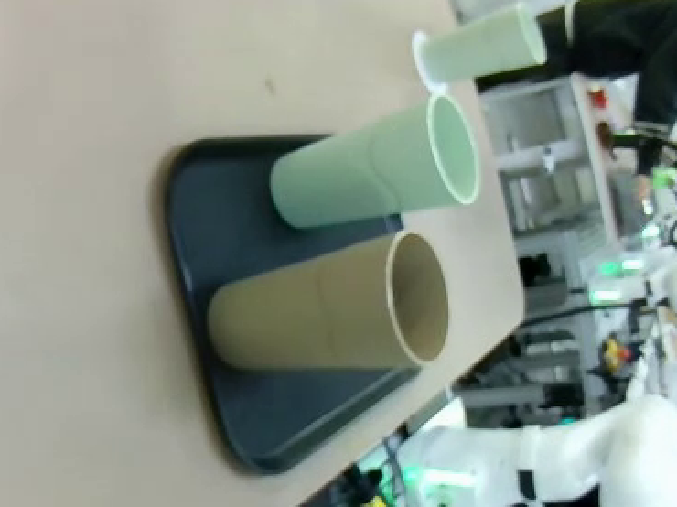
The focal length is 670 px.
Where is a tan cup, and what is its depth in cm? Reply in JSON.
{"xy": [365, 306], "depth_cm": 38.5}
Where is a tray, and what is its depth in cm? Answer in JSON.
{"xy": [227, 229], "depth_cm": 51.5}
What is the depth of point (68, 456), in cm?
38.8
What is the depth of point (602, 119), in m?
2.020
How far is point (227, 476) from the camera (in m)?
0.488
